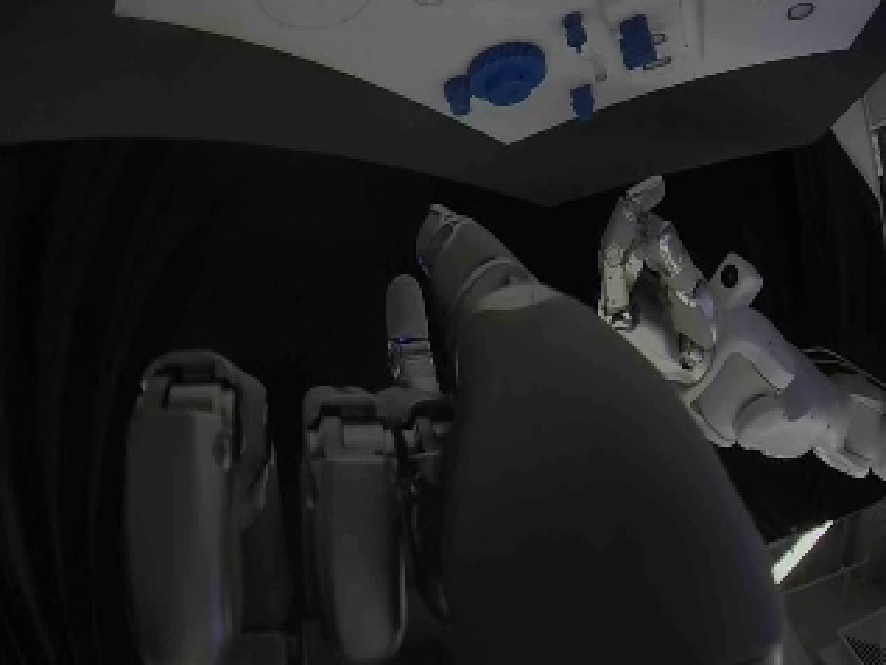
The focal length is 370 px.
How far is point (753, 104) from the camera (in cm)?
36.8
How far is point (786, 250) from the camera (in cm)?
109.1
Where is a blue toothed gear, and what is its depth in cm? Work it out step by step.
Pixel: (504, 74)
Opposite edges: (505, 46), (505, 107)
Size in the image = 107 − 46 = 61 px
Real size ≈ 4.3 cm
Depth = focal length × real size / size in the image = 370 × 4.3 / 61 = 26.1 cm
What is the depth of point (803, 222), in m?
1.082
